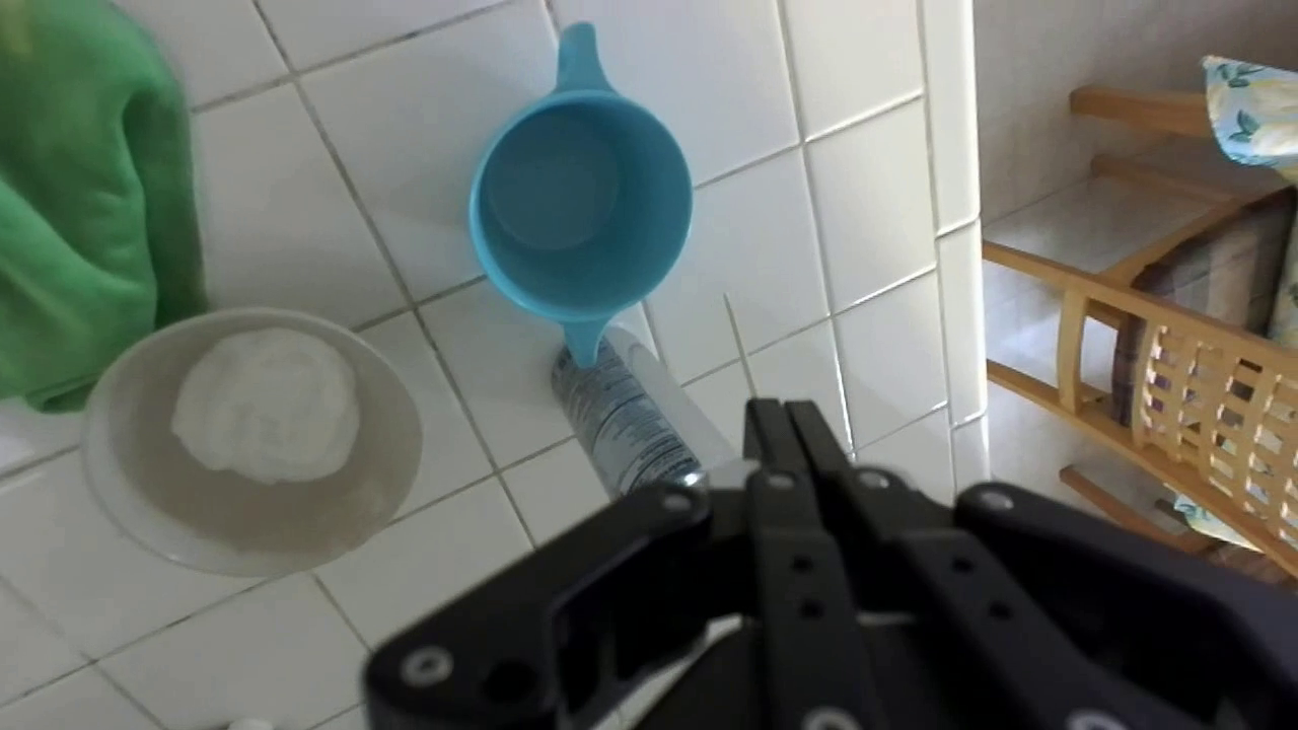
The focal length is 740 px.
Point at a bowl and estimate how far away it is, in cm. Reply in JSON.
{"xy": [583, 208], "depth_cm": 37.0}
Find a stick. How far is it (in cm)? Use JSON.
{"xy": [739, 346], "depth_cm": 44.2}
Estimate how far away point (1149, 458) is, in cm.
136.3
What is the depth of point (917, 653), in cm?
9.0
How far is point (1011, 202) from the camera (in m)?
1.706
